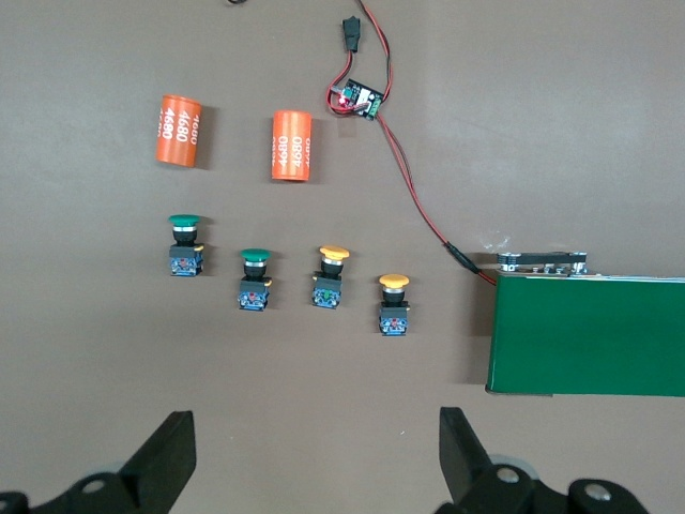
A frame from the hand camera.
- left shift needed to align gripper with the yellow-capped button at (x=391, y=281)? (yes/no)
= no
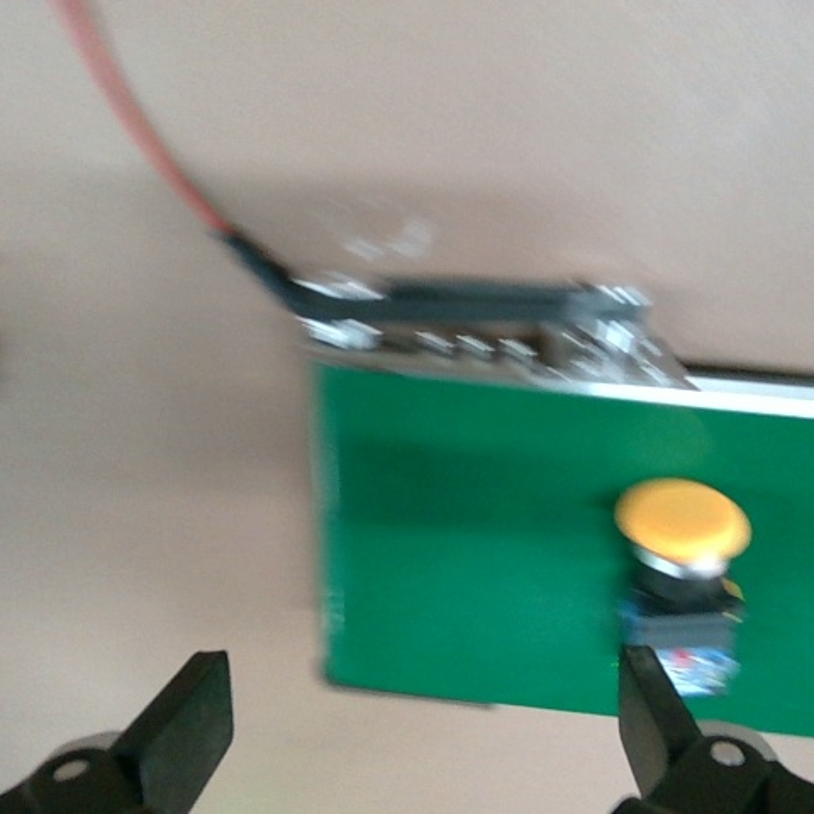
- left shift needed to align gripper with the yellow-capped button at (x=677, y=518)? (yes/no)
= no
